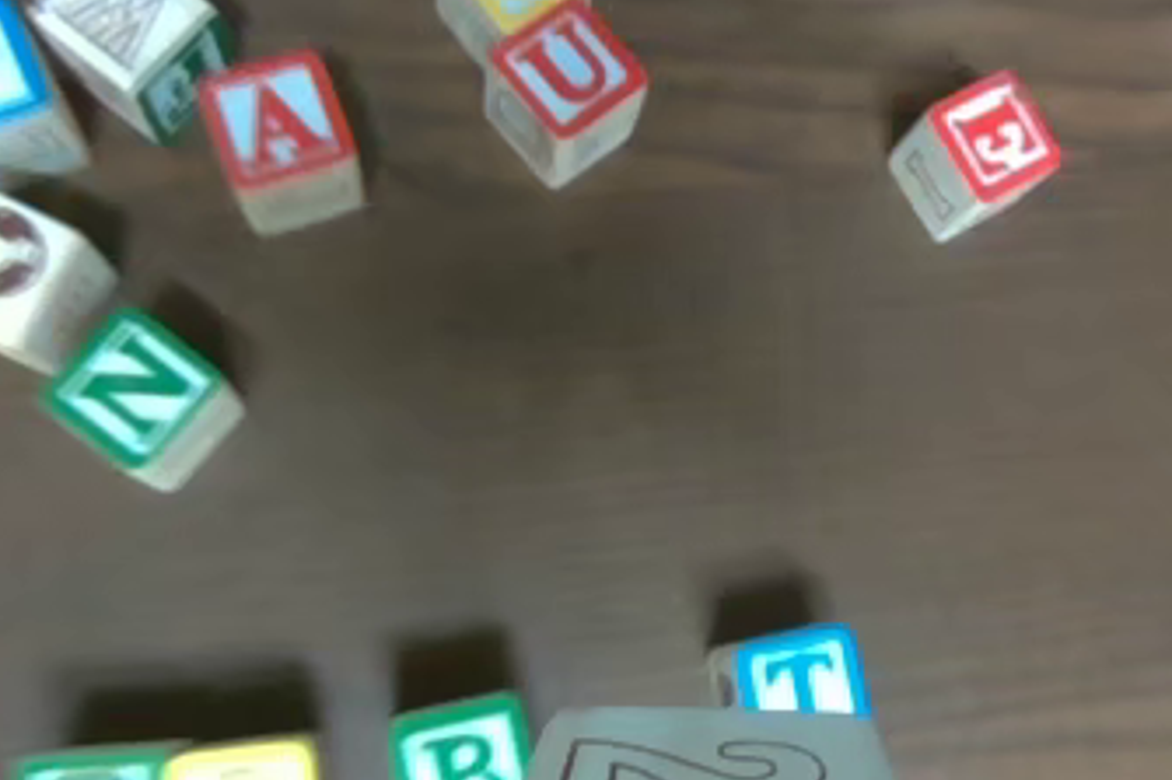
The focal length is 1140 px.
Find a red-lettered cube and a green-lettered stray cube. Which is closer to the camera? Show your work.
Red-lettered cube: pixel (565, 96), depth ~ 28.1 cm
Green-lettered stray cube: pixel (145, 396), depth ~ 25.3 cm
Comparison: 25.3 < 28.1
Answer: green-lettered stray cube
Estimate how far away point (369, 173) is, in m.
0.300
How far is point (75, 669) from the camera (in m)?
0.270
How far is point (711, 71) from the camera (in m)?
0.324
